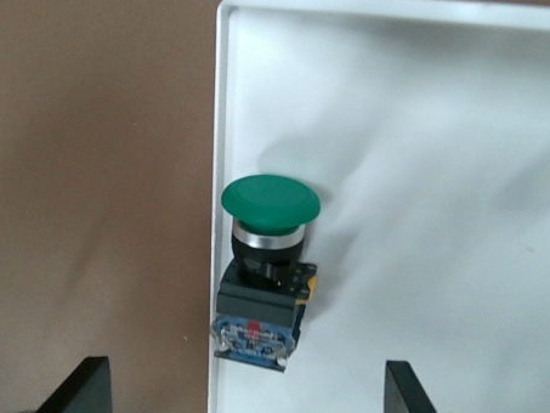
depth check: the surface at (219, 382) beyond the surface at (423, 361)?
Yes.
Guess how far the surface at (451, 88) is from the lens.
179 millimeters.
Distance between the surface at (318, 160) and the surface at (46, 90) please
153 millimeters.
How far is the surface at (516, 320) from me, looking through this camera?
208 millimeters.
